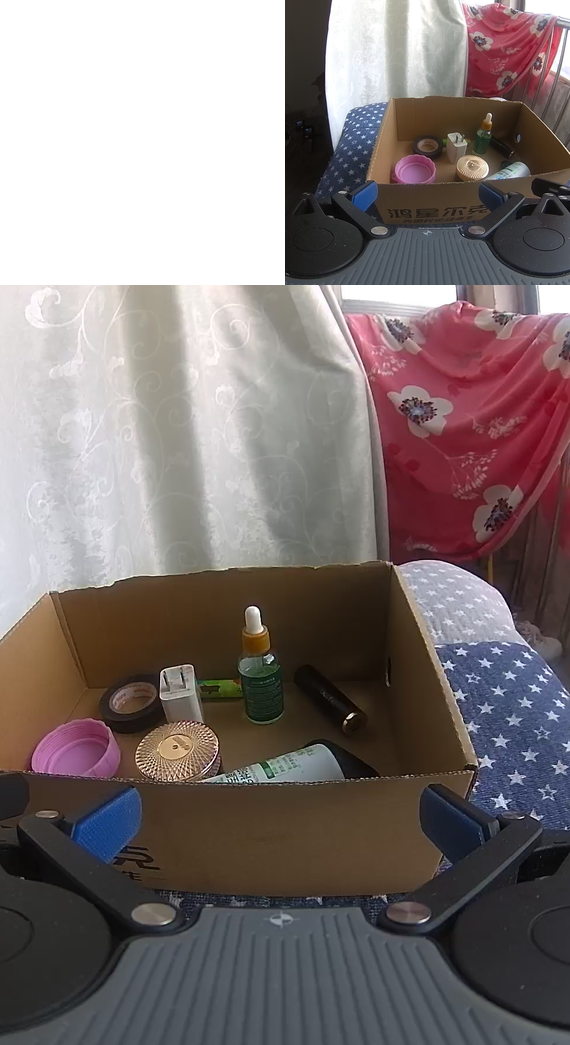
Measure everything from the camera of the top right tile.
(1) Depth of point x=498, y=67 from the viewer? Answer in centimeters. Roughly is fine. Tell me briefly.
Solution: Along the camera's viewing axis, point x=498, y=67 is 121 cm out.
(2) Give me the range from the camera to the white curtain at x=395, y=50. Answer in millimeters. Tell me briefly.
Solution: The estimated depth of the white curtain at x=395, y=50 from the camera is 796 mm.
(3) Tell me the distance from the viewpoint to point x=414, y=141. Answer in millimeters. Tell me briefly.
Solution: The distance from the camera to point x=414, y=141 is 380 mm.
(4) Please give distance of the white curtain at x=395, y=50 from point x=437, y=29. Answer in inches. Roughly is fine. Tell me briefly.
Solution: From the white curtain at x=395, y=50 to point x=437, y=29 it is 14 in.
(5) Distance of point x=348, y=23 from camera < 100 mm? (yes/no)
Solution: no
